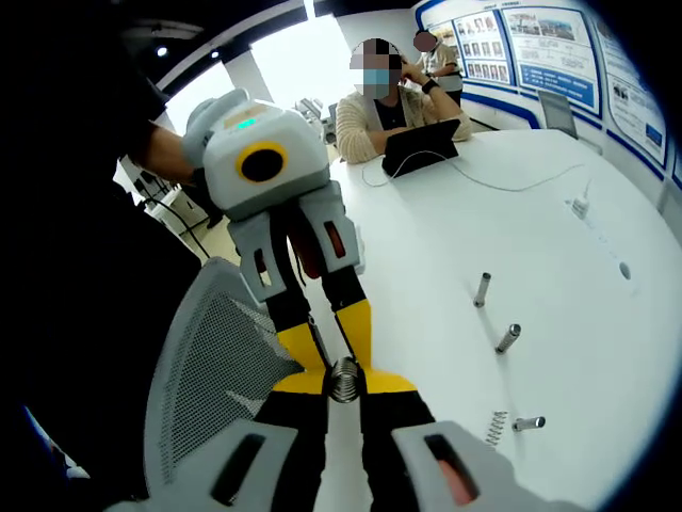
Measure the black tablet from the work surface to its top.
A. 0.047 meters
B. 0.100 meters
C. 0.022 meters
B
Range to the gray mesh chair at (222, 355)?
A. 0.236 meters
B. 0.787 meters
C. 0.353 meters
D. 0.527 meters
A
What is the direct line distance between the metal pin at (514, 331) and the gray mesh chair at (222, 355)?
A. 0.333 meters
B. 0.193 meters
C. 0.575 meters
A
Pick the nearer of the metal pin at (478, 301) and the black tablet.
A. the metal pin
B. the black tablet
A
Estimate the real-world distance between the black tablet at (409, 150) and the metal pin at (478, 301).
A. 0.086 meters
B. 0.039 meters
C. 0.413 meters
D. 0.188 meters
C
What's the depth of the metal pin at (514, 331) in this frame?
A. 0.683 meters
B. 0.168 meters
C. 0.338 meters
B
